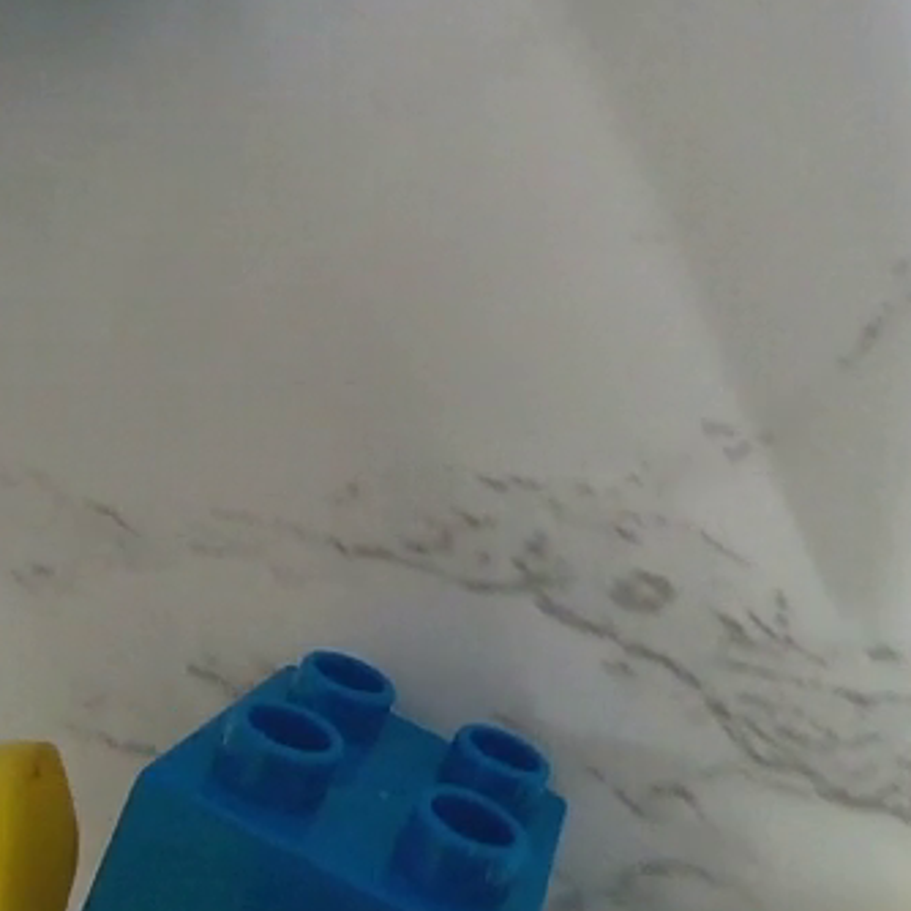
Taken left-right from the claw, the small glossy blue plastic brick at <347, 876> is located 0.4 inches left.
